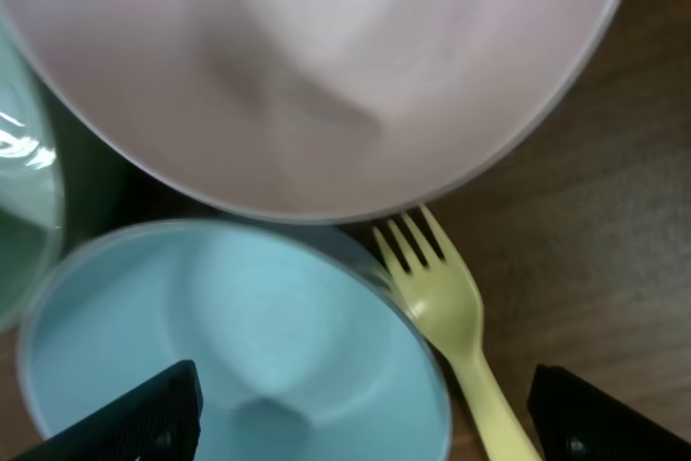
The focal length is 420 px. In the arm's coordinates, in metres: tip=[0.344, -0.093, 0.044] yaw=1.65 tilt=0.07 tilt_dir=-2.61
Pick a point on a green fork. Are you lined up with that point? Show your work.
Green fork: pixel (438, 293)
Spot straight below the gripper: (381, 272)
Gap right in the picture: about 0.021 m
Gap up in the picture: about -0.007 m
Picture right, in the arm's axes = (cos(yaw), sin(yaw)) = (cos(1.65), sin(1.65)) = (-0.079, 0.997)
Picture up, in the arm's axes = (-sin(yaw), cos(yaw)) = (-0.997, -0.079)
Move = gap right * picture right + gap up * picture up = 0.021 * (-0.079, 0.997) + (-0.007) * (-0.997, -0.079) = (0.005, 0.021) m
New position = tip + move = (0.344, -0.093) + (0.005, 0.021) = (0.349, -0.072) m
Length of the move = sqrt(0.005^2 + 0.021^2) = 0.022 m
Lined up (within 0.02 m)? 0.022 >= 0.02, so no
